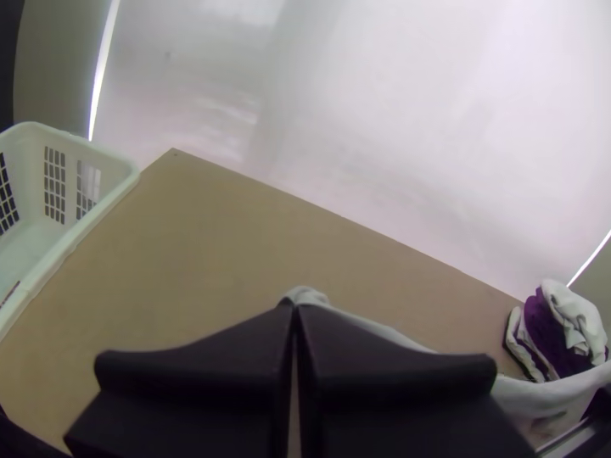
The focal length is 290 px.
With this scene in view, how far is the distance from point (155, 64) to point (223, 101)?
0.22 meters

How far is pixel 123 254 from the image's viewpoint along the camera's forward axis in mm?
342

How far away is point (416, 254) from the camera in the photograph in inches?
26.62

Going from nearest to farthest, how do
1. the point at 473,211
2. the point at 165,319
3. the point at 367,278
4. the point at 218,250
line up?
the point at 165,319 < the point at 218,250 < the point at 367,278 < the point at 473,211

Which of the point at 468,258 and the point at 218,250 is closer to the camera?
the point at 218,250

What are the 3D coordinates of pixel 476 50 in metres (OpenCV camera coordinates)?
(0.405, -0.419, 0.504)

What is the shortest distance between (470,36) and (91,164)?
0.87 meters

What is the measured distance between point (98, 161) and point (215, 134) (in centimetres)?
31.3

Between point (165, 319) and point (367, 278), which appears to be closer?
point (165, 319)

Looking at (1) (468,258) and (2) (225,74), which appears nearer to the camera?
(2) (225,74)

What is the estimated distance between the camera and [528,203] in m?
0.70

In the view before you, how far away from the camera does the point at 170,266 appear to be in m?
0.36

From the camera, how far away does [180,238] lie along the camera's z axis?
1.347 feet

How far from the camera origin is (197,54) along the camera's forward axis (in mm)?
580

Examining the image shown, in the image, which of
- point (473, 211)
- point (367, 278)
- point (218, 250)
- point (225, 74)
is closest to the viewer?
point (218, 250)

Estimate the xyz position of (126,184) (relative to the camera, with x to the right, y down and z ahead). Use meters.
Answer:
(-0.302, -0.077, 0.427)

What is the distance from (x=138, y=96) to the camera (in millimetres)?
648

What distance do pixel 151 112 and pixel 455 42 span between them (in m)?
0.79

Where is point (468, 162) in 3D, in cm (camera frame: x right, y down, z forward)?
(42.5, -17.4, 66.3)

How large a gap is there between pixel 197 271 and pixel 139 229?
0.12 m

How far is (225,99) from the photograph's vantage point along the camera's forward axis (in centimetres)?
64.4

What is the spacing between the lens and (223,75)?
60.9 centimetres

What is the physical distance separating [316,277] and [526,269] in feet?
2.77
